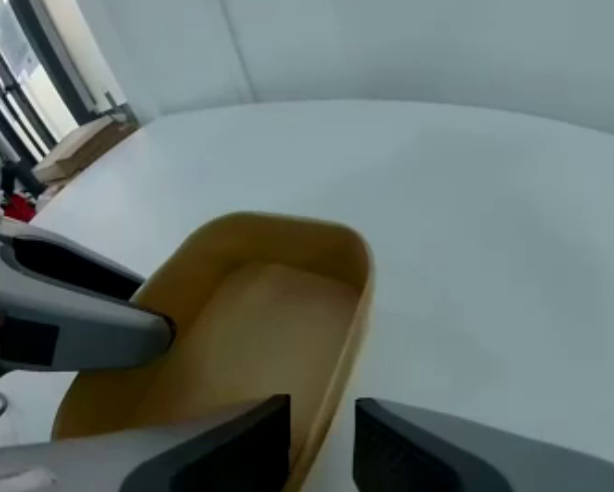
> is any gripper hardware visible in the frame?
Yes, at the edges.
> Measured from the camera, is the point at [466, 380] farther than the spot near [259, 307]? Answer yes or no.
No
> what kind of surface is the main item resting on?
A smooth white tabletop.
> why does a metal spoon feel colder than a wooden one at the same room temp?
Metal conducts heat away from your hand faster than wood does.
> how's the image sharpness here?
It's fairly soft, with little fine detail visible.
